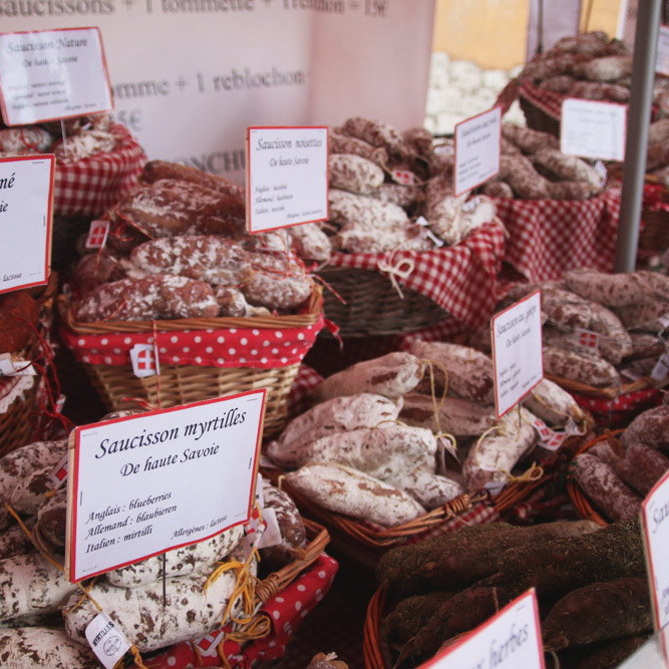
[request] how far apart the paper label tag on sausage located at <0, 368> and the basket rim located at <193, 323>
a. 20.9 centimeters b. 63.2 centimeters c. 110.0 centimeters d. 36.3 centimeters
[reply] a
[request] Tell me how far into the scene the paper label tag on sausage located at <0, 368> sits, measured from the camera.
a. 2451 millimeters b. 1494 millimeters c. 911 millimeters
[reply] c
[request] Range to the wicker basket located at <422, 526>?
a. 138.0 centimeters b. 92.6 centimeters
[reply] b
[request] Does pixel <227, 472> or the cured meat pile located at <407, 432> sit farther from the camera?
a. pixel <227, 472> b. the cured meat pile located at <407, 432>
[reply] b
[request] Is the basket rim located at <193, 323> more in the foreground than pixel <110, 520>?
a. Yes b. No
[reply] b
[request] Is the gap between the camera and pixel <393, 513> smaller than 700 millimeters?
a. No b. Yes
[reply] a
